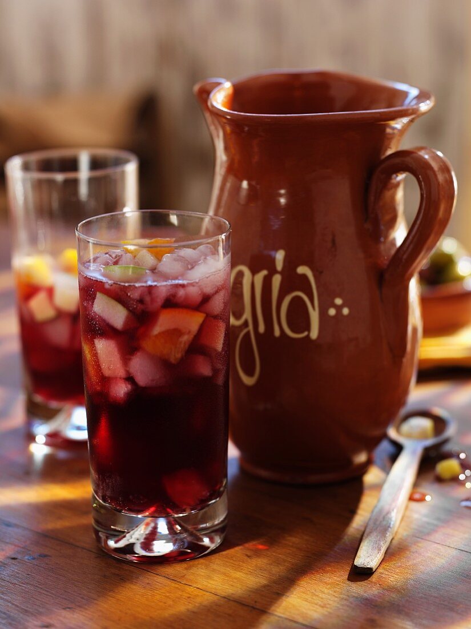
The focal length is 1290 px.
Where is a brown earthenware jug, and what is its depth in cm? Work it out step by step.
Pixel: (320, 262)
Edge pixels: (320, 479), (323, 74)
Size in pixels = √((323 - 320)² + (479 - 74)²) = 405 px
Physical size ≈ 20.5 cm
Distance from the camera = focal length · physical size / size in pixels = 1290 · 20.5 / 405 = 65.3 cm
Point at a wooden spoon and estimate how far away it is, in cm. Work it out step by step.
Pixel: (397, 488)
Edge pixels: (359, 571), (434, 409)
Size in pixels = √((434 - 359)² + (571 - 409)²) = 179 px
Physical size ≈ 9.0 cm
Distance from the camera = focal length · physical size / size in pixels = 1290 · 9.0 / 179 = 64.9 cm
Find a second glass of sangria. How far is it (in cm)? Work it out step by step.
Pixel: (55, 272)
Edge pixels: (45, 441), (68, 151)
Size in pixels = √((68 - 45)² + (441 - 151)²) = 291 px
Physical size ≈ 16.7 cm
Distance from the camera = focal length · physical size / size in pixels = 1290 · 16.7 / 291 = 74.0 cm
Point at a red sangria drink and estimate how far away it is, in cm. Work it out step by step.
Pixel: (155, 381)
Edge pixels: (152, 213), (160, 560)
Size in pixels = √((160 - 152)² + (560 - 213)²) = 347 px
Physical size ≈ 16.1 cm
Distance from the camera = focal length · physical size / size in pixels = 1290 · 16.1 / 347 = 59.9 cm
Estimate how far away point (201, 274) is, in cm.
59.2
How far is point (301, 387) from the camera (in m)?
0.653
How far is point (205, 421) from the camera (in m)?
0.607
